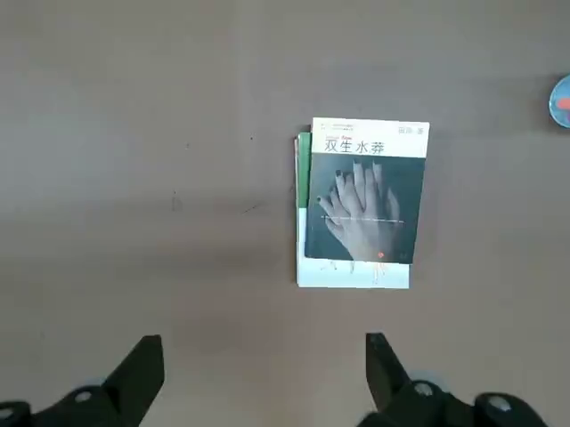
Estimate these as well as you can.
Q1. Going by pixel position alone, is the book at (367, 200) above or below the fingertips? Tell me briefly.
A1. The book at (367, 200) appears above the fingertips in the camera image.

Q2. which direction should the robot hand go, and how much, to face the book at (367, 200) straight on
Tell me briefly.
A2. You'd go 12.8 cm to the right and 3.4 cm up.

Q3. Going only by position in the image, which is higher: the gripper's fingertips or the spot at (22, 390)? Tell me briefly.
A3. The gripper's fingertips are higher in the image.

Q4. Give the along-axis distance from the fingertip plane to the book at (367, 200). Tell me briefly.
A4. Close to 36.3 cm.

